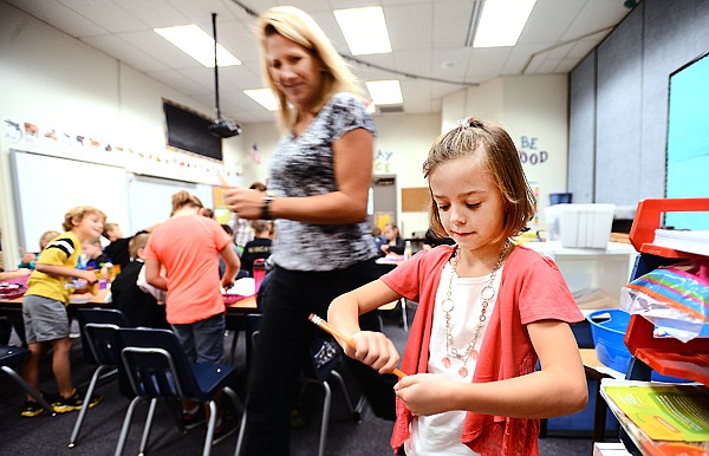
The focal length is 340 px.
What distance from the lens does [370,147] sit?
1014 millimetres

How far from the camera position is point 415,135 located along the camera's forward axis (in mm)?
7902

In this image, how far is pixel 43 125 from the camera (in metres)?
3.92

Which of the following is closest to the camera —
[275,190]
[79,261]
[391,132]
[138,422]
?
[275,190]

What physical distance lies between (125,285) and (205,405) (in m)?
0.94

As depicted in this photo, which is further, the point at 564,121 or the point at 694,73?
the point at 564,121

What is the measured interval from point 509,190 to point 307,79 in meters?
0.66

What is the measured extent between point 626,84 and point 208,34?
4968 mm

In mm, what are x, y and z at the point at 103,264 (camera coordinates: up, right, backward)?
(-382, -2663, -3574)

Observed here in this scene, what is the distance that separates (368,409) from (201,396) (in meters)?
1.12

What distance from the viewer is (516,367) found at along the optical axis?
2.02 feet

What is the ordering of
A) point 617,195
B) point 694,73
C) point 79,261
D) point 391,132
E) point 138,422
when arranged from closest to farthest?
point 138,422
point 694,73
point 79,261
point 617,195
point 391,132

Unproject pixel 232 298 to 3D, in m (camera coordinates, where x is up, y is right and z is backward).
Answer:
(-0.50, -0.87, -2.39)

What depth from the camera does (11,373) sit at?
2066 millimetres

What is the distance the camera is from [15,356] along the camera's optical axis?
2.16 metres

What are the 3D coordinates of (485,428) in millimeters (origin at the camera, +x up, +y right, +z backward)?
(-389, 254, -655)

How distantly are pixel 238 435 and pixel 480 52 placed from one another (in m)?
5.24

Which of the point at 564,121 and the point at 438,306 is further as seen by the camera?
the point at 564,121

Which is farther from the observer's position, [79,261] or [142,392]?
[79,261]

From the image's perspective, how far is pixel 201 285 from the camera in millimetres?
2025

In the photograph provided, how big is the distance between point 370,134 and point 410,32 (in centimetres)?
394

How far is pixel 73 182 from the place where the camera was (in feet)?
13.9

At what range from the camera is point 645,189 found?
342 cm
